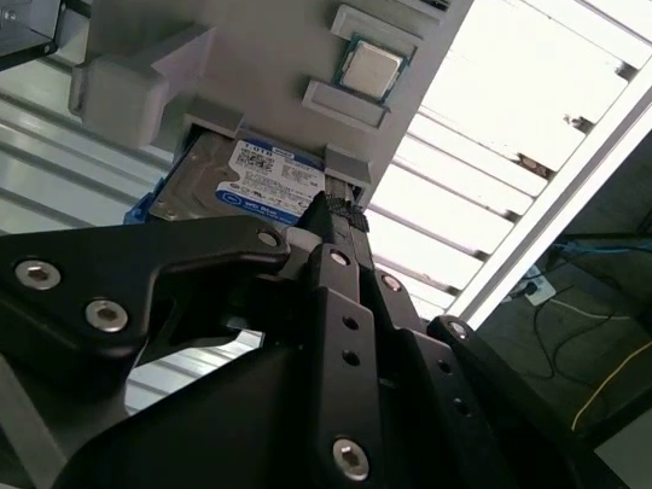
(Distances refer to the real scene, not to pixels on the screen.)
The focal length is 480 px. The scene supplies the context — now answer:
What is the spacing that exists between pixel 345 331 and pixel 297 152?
0.820 ft

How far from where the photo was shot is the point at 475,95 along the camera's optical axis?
0.331 m

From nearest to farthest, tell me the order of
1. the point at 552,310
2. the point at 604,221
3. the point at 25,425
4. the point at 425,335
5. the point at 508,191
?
1. the point at 25,425
2. the point at 425,335
3. the point at 508,191
4. the point at 604,221
5. the point at 552,310

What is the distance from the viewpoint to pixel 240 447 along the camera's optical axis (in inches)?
2.58

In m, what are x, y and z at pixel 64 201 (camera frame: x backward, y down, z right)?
(-0.366, -0.034, -0.206)

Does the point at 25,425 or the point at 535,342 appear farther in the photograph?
the point at 535,342

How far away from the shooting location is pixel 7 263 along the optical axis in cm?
7.0

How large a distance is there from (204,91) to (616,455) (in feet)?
6.386

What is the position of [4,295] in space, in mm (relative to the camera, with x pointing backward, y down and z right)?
(-65, 7, -45)

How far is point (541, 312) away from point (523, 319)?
0.055 m

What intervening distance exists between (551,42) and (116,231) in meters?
0.318

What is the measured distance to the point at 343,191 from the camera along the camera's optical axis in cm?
30.2

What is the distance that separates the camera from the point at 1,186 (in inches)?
14.16

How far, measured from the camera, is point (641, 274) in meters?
1.355

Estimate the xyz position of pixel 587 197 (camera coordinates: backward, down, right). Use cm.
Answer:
(-36.9, -3.5, 19.7)

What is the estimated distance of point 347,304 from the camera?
100mm

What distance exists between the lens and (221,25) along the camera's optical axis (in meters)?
0.298

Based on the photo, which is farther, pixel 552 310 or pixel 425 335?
pixel 552 310

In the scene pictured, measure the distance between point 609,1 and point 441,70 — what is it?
106 mm

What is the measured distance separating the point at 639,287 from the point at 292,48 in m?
1.428

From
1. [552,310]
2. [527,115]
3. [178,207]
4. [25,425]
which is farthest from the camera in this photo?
[552,310]

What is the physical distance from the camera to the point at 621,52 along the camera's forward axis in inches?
12.53

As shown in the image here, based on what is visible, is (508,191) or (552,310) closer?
(508,191)
